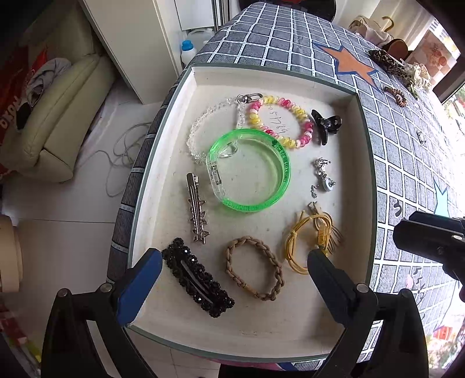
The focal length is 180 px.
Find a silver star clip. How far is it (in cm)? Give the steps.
Pixel: (198, 212)
Opposite edges: (192, 173), (202, 243)
Apparent size = √((202 − 192)² + (243 − 173)²) = 71 px
Actual size ≈ 6.3 cm
Depth = focal length × actual size ÷ apparent size = 180 × 6.3 ÷ 71 = 16.0 cm
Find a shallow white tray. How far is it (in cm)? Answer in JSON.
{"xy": [203, 76], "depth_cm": 18.6}
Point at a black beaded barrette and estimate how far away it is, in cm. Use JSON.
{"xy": [198, 282], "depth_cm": 14.6}
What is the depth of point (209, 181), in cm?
16.9
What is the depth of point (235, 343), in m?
0.130
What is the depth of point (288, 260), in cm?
14.7
